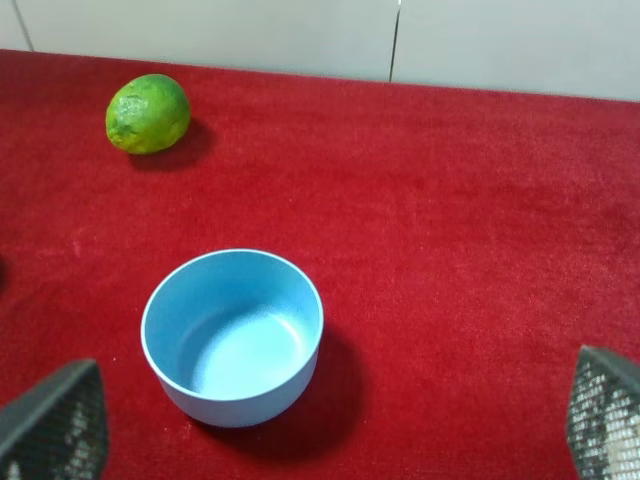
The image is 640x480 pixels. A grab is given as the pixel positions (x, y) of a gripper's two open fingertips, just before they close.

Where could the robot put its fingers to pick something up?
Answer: [[101, 117], [197, 120]]

